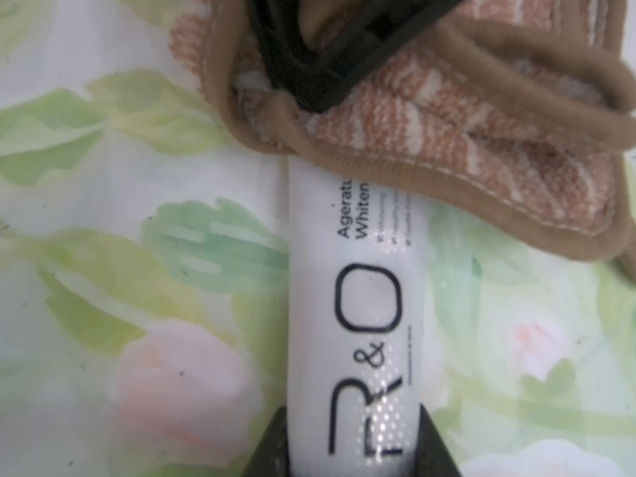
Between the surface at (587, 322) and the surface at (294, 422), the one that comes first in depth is the surface at (294, 422).
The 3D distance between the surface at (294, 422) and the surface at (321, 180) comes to 4.8 cm.
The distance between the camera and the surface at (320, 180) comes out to 8.6 cm.
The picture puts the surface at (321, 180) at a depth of 8.6 cm.
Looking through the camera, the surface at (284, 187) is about 10.3 cm away.
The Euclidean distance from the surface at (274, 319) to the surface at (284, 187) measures 3.3 cm.
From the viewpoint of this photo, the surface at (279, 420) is 9.0 cm away.
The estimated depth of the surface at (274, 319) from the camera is 9.9 cm.
